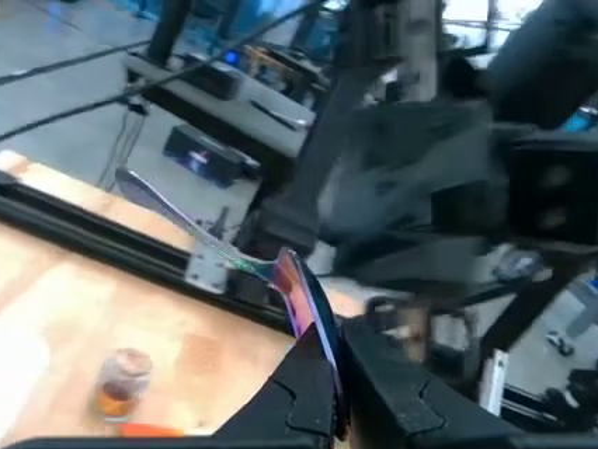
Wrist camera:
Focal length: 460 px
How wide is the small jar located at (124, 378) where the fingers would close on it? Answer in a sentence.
The real width of the small jar located at (124, 378) is roughly 3.7 centimetres.

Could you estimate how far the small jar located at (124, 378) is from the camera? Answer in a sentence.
The camera is separated from the small jar located at (124, 378) by 36.9 centimetres.

